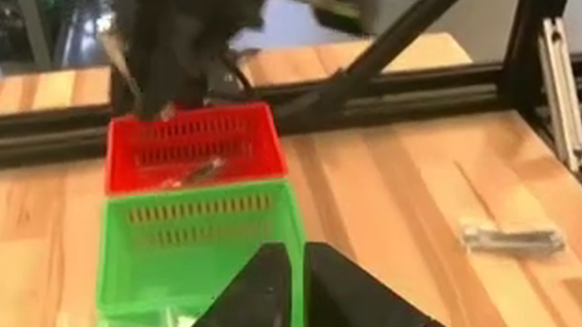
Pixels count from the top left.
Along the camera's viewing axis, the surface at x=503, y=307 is 18.4 in out.
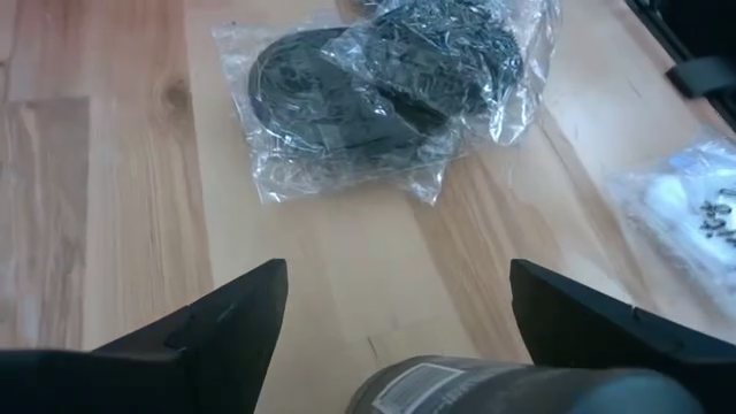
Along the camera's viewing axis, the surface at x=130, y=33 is 7.5 in out.
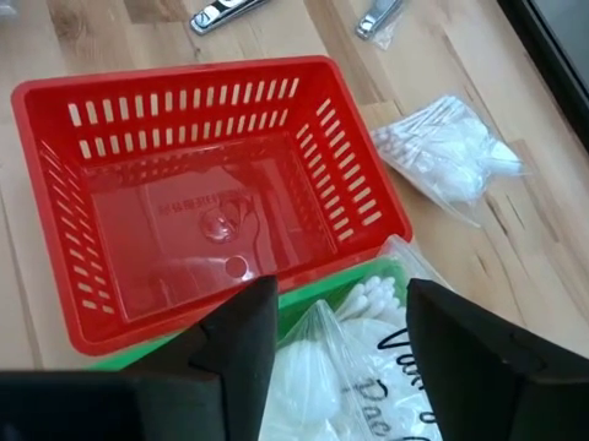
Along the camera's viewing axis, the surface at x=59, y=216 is 6.1 in out.
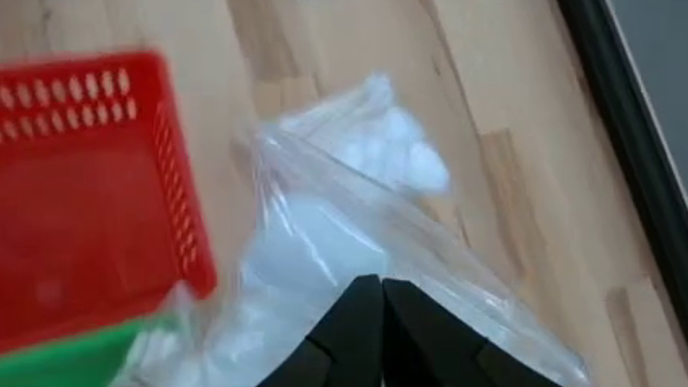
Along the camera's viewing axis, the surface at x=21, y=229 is 9.8 in out.
